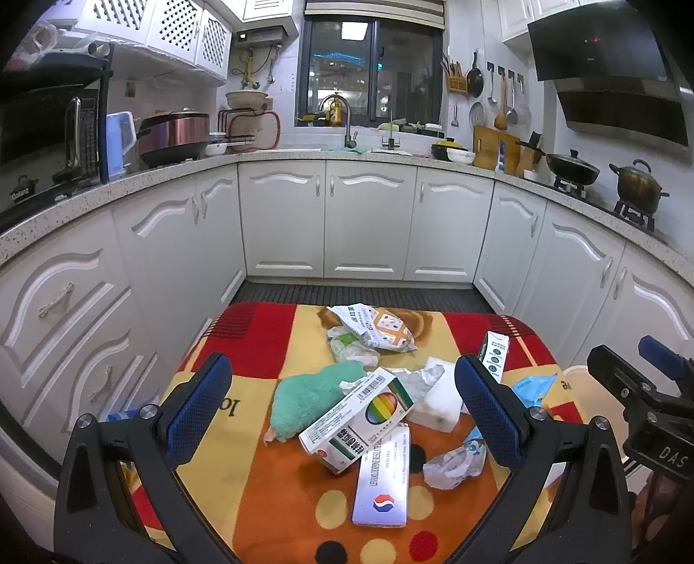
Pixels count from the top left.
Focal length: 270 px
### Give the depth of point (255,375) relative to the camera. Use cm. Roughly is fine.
From the lens, point (255,375) is about 32 centimeters away.

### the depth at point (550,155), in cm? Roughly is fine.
From the viewpoint of this photo, point (550,155) is 89 centimeters away.

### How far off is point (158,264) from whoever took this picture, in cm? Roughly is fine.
The distance between the lens and point (158,264) is 63 centimeters.

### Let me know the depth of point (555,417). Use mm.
Seen from the camera, point (555,417) lies at a depth of 242 millimeters.

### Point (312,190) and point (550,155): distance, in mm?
Measured in 3D, the distance from point (312,190) to point (550,155) is 1232 millimeters.

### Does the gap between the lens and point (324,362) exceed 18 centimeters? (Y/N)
Y

